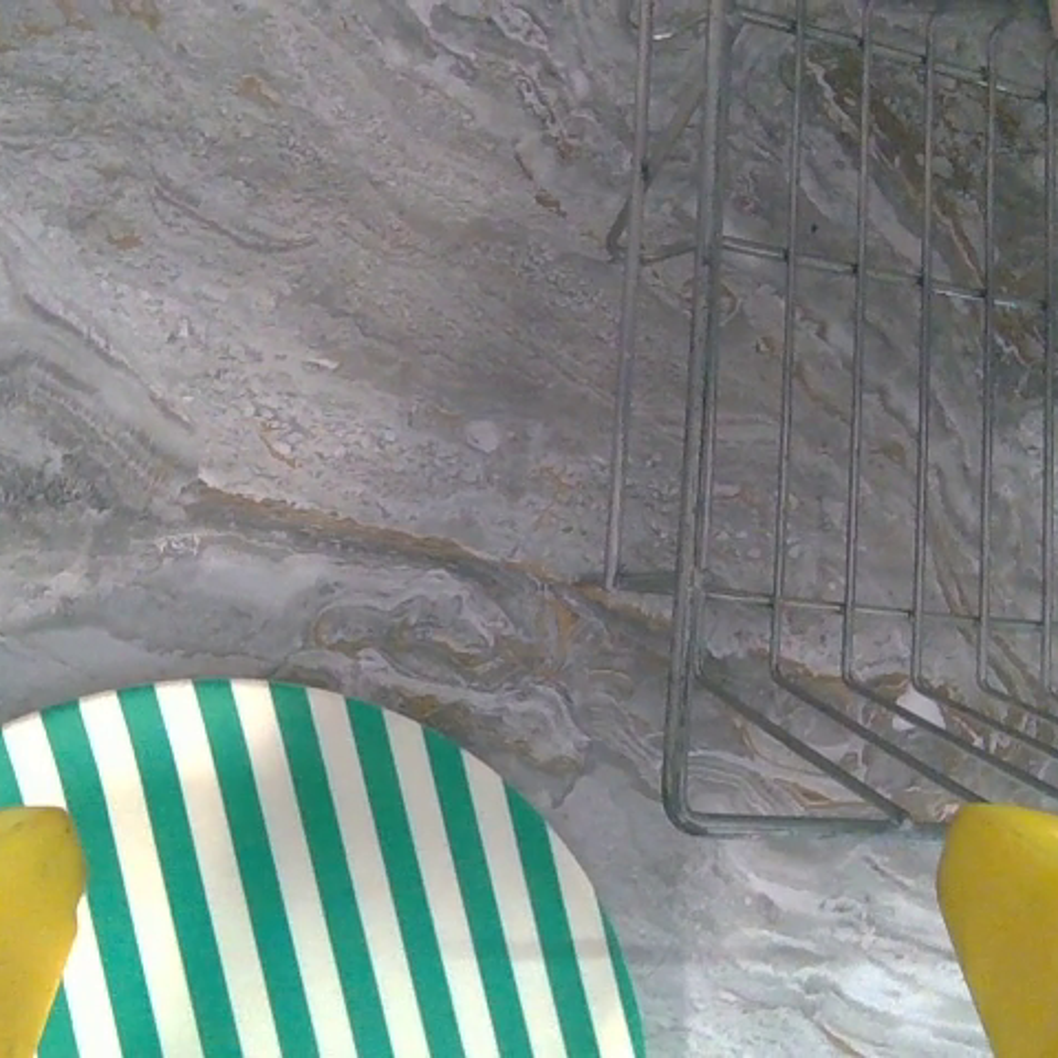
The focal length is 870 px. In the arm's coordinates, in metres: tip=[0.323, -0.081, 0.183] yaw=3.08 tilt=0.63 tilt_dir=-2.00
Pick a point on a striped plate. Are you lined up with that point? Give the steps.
Striped plate: pixel (322, 882)
Where the gripper would land if lowered straight down: (369, 730)
Offset right in the image ≈ -0.012 m
Offset up in the image ≈ -0.042 m
Image right, in the arm's axes = (cos(yaw), sin(yaw)) = (cos(3.08), sin(3.08)) = (-0.998, 0.062)
Image up, in the arm's axes = (-sin(yaw), cos(yaw)) = (-0.062, -0.998)
Move = offset right × image right + offset up × image up = -0.012 × (-0.998, 0.062) + (-0.042) × (-0.062, -0.998) = (0.015, 0.041) m
Goal = tip + move = (0.323, -0.081) + (0.015, 0.041) = (0.338, -0.040) m
Length of the move = √(0.015² + 0.041²) = 0.044 m
Lined up (within 0.02 m)? 0.044 ≥ 0.02, so no
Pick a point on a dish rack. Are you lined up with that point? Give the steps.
Dish rack: pixel (944, 622)
Where the gripper would land if lowered straight down: (369, 730)
Offset right in the image ≈ 0.203 m
Offset up in the image ≈ 0.032 m
Image right, in the arm's axes = (cos(yaw), sin(yaw)) = (cos(3.08), sin(3.08)) = (-0.998, 0.062)
Image up, in the arm's axes = (-sin(yaw), cos(yaw)) = (-0.062, -0.998)
Move = offset right × image right + offset up × image up = 0.203 × (-0.998, 0.062) + 0.032 × (-0.062, -0.998) = (-0.205, -0.019) m
Goal = tip + move = (0.323, -0.081) + (-0.205, -0.019) = (0.118, -0.100) m
Length of the move = √((-0.205)² + (-0.019)²) = 0.206 m
Lined up (within 0.02 m)? 0.206 ≥ 0.02, so no
